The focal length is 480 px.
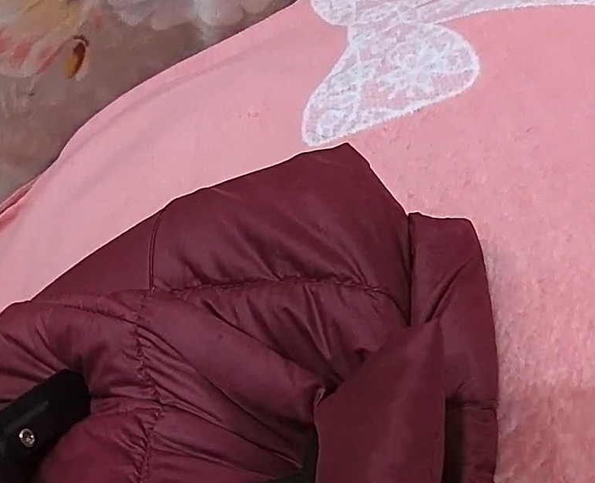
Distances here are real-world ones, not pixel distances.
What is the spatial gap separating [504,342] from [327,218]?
2.35 inches

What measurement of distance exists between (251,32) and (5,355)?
405mm

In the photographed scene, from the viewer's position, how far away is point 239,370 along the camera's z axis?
0.118 meters

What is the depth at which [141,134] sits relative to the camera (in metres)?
0.408

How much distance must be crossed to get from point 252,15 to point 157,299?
16.93 inches

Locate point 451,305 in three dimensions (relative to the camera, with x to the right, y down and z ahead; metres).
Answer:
(0.038, 0.015, 0.113)

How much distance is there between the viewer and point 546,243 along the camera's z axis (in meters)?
0.137

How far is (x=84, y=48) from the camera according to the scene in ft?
1.527

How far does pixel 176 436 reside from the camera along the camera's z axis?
113 millimetres

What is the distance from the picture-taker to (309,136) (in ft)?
0.887

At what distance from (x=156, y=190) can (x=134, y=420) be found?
0.240 m

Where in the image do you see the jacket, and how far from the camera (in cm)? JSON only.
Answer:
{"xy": [242, 300], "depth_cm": 12.7}

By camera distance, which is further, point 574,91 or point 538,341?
point 574,91

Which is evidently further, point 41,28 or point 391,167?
point 41,28

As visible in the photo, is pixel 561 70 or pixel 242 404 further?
pixel 561 70

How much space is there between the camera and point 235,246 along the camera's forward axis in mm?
137

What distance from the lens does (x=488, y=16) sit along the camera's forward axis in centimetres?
25.2

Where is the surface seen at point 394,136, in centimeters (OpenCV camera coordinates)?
(4.5, -5.1, 22.3)
